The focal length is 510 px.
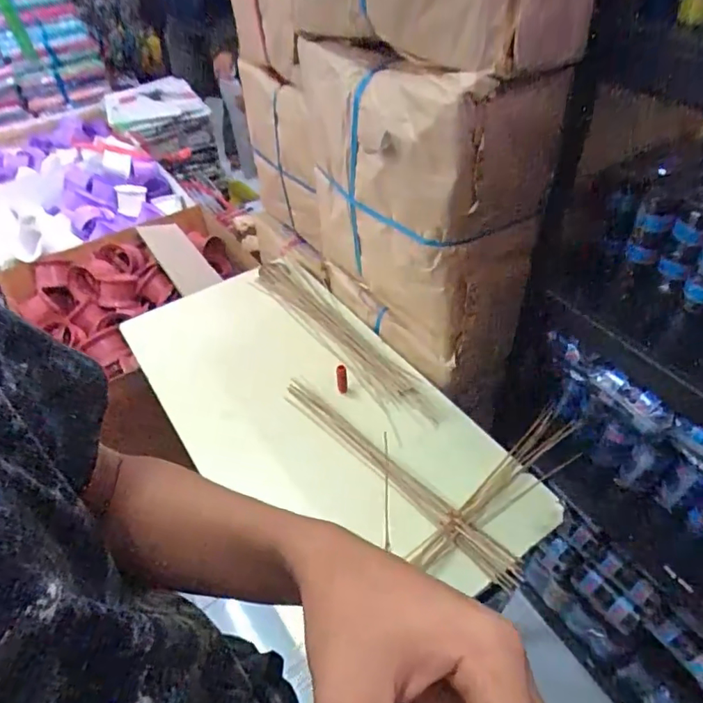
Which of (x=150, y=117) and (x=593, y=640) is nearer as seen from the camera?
(x=593, y=640)

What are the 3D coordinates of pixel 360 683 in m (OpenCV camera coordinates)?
(0.004, 0.127, 0.193)

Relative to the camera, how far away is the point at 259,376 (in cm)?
94.3

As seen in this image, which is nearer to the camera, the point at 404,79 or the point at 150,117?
the point at 404,79

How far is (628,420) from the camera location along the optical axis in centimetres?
82.4

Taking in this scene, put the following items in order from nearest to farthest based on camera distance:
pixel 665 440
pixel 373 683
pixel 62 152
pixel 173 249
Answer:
1. pixel 373 683
2. pixel 665 440
3. pixel 173 249
4. pixel 62 152

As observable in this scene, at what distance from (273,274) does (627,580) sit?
35.99 inches

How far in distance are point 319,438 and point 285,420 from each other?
75mm

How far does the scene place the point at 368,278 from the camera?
0.90 m

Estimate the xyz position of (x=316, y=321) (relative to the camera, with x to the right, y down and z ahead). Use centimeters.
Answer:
(-7.0, -5.9, 101.3)

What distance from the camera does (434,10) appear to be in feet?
1.64

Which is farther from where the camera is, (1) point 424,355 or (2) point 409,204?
(1) point 424,355

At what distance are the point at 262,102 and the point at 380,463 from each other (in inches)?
32.21

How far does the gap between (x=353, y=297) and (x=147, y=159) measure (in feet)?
4.35

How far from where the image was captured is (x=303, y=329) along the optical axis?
100.5cm

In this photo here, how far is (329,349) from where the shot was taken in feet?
3.15

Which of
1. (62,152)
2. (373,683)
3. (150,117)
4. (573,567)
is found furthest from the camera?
(150,117)

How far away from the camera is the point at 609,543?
94.1cm

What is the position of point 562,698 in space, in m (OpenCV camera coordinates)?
(0.543, 0.895, 1.306)

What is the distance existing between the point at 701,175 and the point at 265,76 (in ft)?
2.74

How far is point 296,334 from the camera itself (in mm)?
1007

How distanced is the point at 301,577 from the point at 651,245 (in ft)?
2.40

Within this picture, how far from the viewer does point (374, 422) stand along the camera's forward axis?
32.13 inches
